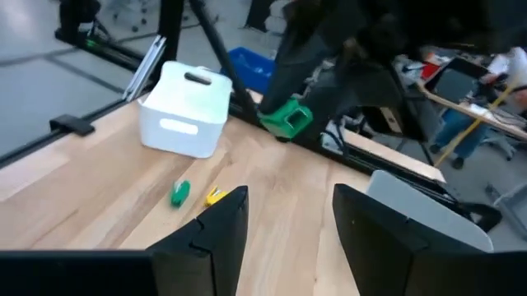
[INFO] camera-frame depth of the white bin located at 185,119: 40.5cm
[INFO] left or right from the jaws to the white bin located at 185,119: left
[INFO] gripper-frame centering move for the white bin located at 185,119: left by 13.1cm, then down by 4.4cm
